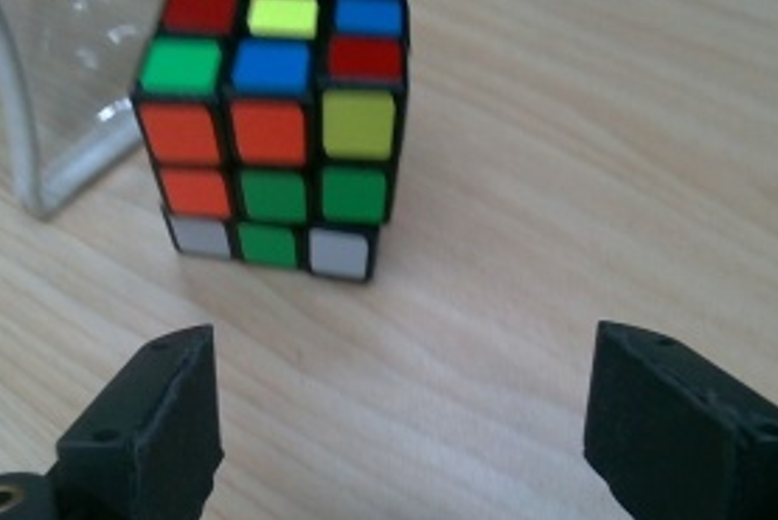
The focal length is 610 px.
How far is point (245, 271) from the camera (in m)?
0.167
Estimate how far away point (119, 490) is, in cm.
6.4
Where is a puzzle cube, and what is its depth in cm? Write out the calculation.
Location: (271, 122)
Endpoints: (140, 118), (403, 133)
Span in the image = √((403 - 140)² + (133 - 118)²) = 263 px
True span ≈ 5.4 cm
Distance = focal length × true span / span in the image = 610 × 5.4 / 263 = 12.5 cm
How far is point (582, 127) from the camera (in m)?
0.204
